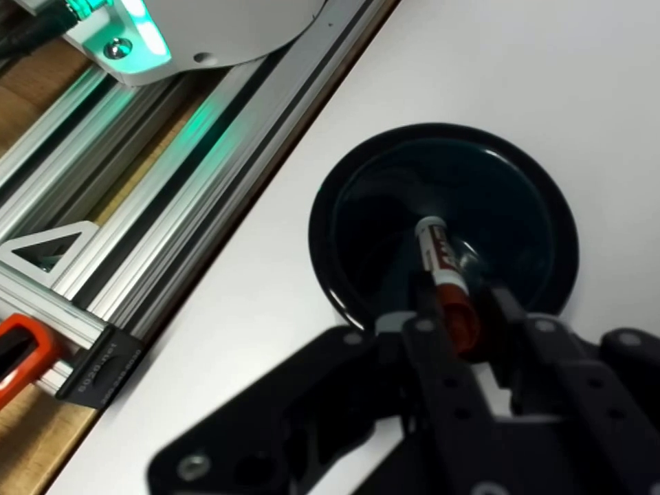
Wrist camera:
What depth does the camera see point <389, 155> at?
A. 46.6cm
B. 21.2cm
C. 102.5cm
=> B. 21.2cm
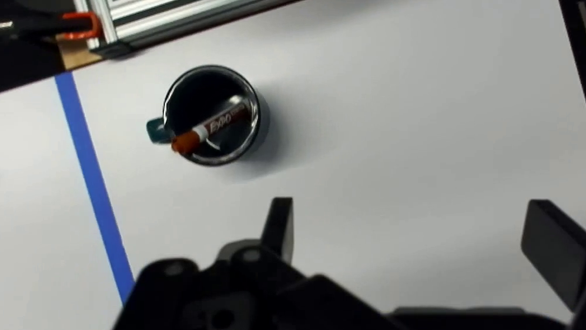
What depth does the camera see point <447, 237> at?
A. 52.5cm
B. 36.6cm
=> A. 52.5cm
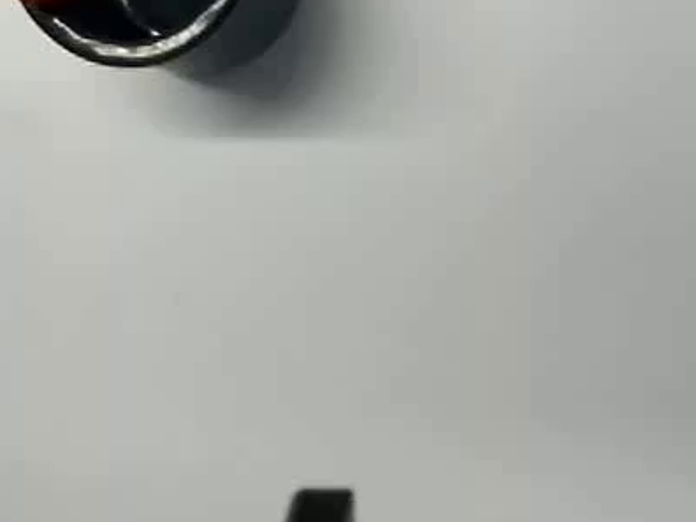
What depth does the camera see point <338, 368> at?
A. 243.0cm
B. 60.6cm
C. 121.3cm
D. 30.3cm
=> B. 60.6cm
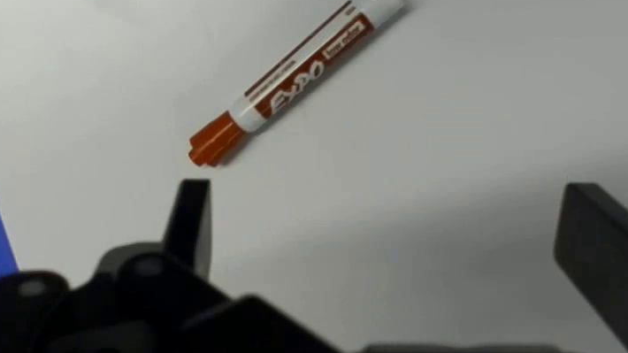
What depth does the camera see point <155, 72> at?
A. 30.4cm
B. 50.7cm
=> A. 30.4cm
